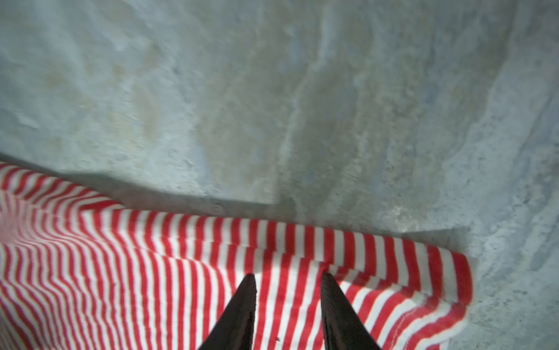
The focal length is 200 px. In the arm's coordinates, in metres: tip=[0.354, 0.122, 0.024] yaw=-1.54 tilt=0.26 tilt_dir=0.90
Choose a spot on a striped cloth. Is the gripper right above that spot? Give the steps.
Striped cloth: at (115, 277)
Spot straight below the gripper: (287, 269)
Offset right in the image: about -0.117 m
Offset up in the image: about -0.024 m
Image right, in the arm's axes = (cos(yaw), sin(yaw)) = (cos(-1.54), sin(-1.54)) = (0.031, -1.000)
Image up, in the arm's axes = (-sin(yaw), cos(yaw)) = (1.000, 0.031)
Move = offset right * image right + offset up * image up = -0.117 * (0.031, -1.000) + (-0.024) * (1.000, 0.031) = (-0.028, 0.116) m
New position = tip + move = (0.354, 0.122) + (-0.028, 0.116) = (0.326, 0.238) m
Distance to move = sqrt((-0.028)^2 + 0.116^2) = 0.119 m
Lined up (within 0.02 m)? 0.119 >= 0.02, so no
